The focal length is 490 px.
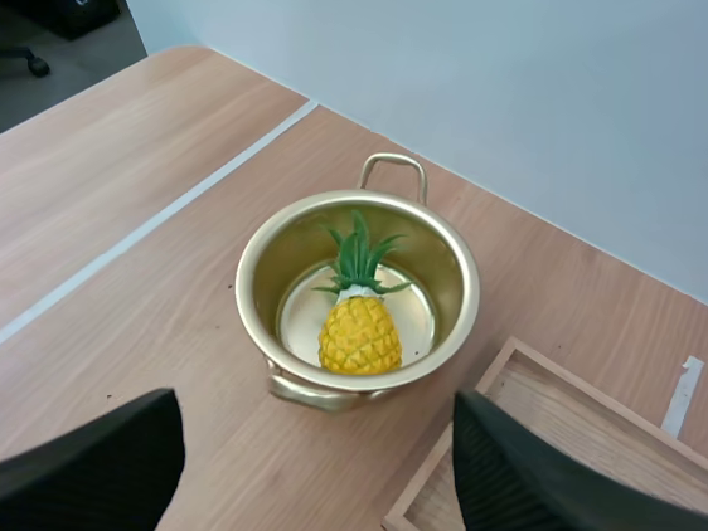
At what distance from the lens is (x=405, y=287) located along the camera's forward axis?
0.374 meters

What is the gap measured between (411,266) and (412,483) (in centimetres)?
17.0

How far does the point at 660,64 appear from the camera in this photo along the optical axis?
312 mm

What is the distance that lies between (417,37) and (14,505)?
0.434m

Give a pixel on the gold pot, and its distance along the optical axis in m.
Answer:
(439, 256), 0.368 m

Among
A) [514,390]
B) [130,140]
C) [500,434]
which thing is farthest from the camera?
[130,140]

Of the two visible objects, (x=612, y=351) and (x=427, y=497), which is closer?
(x=427, y=497)

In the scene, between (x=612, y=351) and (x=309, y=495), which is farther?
(x=612, y=351)

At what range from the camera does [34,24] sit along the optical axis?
1.908 meters

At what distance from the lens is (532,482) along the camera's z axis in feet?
0.230

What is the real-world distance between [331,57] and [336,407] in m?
0.377

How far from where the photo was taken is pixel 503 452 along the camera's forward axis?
0.081m

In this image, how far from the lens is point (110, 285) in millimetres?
414

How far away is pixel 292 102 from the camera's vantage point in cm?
56.4

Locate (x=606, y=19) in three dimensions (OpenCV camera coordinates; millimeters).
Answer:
(166, -162, 316)

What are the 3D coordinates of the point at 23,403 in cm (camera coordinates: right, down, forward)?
(-23.6, 9.9, 35.3)

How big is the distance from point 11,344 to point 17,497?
1.263 feet

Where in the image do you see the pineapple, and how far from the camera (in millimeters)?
[359,334], 321 millimeters

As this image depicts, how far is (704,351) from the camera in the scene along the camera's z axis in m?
0.378
